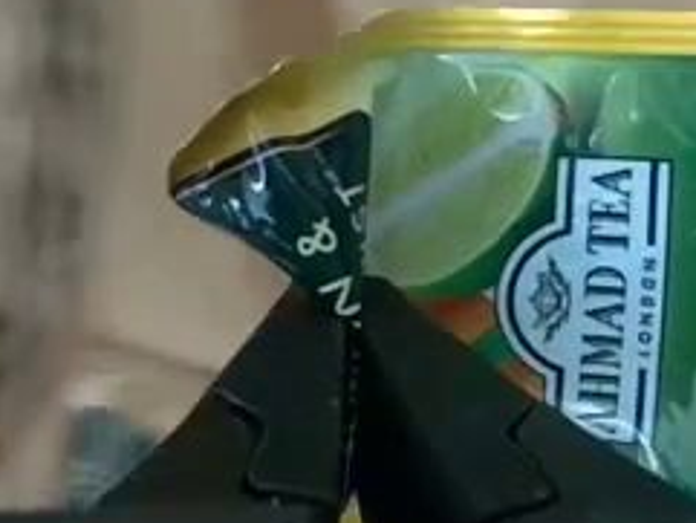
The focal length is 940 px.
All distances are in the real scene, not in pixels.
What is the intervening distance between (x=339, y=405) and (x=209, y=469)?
0.015m

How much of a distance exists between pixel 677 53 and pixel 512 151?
2.0 cm

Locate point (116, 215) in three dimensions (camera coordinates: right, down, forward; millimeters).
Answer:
(-36, -7, 144)

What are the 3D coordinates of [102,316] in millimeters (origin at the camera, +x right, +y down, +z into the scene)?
(-40, 9, 149)

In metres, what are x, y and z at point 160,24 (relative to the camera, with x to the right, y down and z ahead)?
(-0.028, -0.035, 0.133)

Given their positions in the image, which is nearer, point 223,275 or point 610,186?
point 610,186

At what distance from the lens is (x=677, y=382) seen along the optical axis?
0.108m

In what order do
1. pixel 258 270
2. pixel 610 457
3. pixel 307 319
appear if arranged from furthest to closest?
pixel 258 270 > pixel 307 319 > pixel 610 457

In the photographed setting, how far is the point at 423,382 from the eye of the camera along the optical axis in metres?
0.081

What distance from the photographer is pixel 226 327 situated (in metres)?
0.145

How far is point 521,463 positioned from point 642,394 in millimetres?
45

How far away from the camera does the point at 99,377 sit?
15.3 centimetres

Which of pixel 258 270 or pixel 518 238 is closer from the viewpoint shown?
pixel 518 238

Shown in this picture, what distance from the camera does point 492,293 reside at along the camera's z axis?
0.351 ft

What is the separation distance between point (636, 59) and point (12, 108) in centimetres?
8.9

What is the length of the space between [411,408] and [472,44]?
4.5cm

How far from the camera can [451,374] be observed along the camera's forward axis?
0.083 m

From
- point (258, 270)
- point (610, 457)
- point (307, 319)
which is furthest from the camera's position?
point (258, 270)

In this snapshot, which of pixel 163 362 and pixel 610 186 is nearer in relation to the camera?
pixel 610 186

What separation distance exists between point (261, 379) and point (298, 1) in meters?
0.068

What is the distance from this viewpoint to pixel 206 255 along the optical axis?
0.143 m

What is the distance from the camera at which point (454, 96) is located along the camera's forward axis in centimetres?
10.4

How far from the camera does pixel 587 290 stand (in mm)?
106
